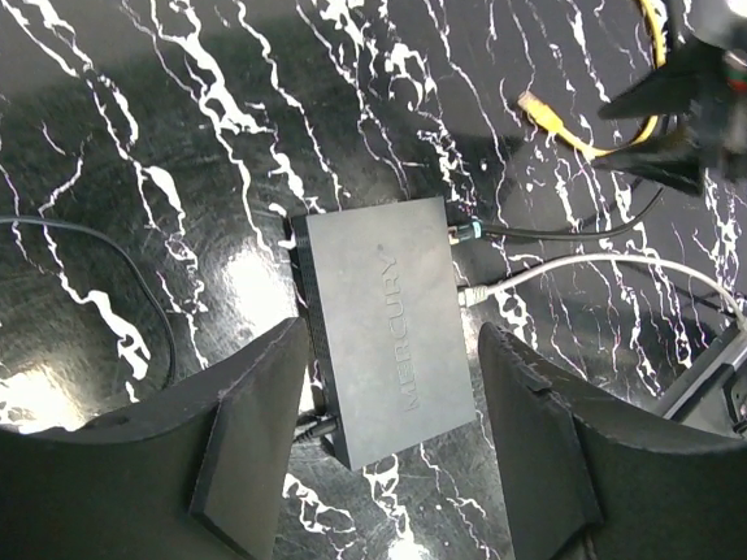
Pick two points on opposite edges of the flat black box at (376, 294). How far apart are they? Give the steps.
Real span ≈ 15.6 cm
Edges: (364, 208), (400, 450)
Span in the image = sqrt((400 - 364)^2 + (450 - 208)^2) = 245 px
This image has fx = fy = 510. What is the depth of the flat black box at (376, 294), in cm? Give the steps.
Distance = focal length * real span / span in the image = 510 * 15.6 / 245 = 32.5 cm
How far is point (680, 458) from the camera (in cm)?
4.6
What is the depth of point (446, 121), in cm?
37.3
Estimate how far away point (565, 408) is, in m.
0.085
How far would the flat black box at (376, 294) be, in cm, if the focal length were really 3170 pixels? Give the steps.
Distance = focal length * real span / span in the image = 3170 * 15.6 / 245 = 201.8 cm
